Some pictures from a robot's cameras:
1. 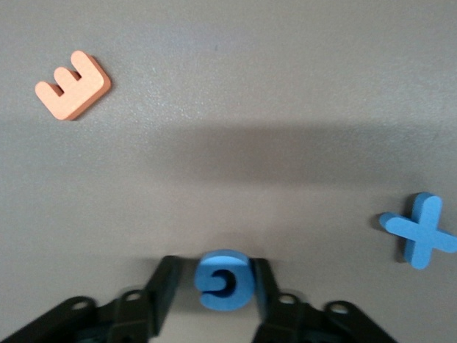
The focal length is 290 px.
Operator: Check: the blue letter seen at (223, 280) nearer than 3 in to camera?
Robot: No.
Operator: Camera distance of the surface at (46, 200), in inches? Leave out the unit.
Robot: 6.0
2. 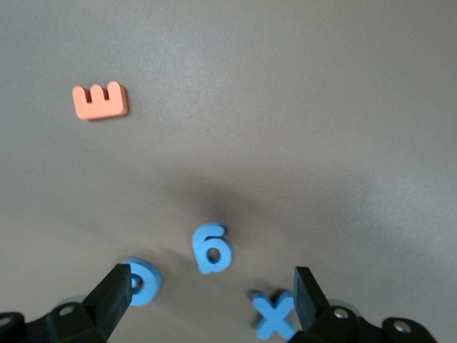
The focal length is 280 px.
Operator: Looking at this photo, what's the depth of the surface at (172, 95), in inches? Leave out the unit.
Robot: 7.1
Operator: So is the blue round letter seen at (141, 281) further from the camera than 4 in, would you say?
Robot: Yes.
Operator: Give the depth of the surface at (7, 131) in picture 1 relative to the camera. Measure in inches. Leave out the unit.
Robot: 5.8
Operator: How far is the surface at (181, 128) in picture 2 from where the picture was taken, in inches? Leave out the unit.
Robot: 7.2
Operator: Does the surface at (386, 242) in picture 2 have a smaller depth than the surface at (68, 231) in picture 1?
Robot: No.
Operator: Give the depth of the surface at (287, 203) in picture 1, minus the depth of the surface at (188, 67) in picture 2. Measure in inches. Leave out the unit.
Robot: -1.2
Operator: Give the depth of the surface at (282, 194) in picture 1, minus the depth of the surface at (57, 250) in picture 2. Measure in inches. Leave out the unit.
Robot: -2.0
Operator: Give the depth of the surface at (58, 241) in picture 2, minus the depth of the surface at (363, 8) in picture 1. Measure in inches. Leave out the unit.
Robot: 2.5
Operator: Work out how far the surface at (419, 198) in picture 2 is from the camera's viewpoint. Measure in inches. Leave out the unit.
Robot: 7.2
